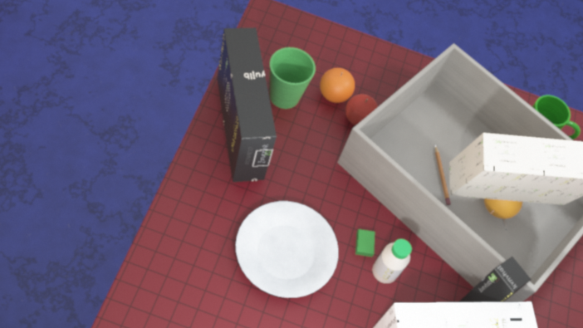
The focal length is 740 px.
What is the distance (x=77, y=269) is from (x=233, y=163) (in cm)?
102.9

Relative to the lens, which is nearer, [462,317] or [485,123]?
[462,317]

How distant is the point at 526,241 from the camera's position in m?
1.37

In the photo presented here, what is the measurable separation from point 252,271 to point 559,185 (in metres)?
0.52

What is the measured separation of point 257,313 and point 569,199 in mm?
574

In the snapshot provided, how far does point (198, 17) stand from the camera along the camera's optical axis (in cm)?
266.6

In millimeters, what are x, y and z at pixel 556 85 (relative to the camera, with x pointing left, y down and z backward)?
(-1000, -297, -2793)

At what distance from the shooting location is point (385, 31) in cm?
278.2

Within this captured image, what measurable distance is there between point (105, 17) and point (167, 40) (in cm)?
23.0

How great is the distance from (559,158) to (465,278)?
27.9cm

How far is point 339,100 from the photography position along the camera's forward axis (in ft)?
4.67

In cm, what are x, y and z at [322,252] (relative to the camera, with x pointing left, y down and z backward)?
(-5.4, 15.1, -128.3)

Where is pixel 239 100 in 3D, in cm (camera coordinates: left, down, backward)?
(8.7, -10.5, -123.7)

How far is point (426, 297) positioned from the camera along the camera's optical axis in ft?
4.21

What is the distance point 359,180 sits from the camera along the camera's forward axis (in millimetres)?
1372

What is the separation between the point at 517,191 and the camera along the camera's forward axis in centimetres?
126.1

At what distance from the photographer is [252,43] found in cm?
130.1

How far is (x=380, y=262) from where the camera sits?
124.8 centimetres

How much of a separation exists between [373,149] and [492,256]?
0.26 metres
